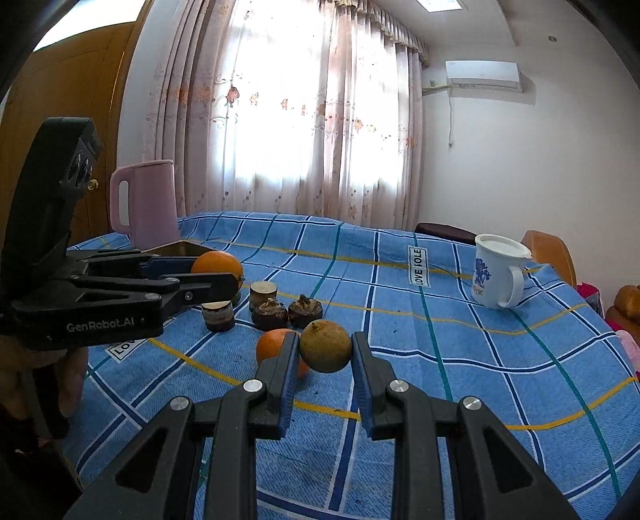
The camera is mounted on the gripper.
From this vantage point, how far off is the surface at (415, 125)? 2.006 metres.
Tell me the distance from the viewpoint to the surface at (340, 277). 0.388 metres.
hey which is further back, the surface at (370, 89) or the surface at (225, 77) The surface at (370, 89).
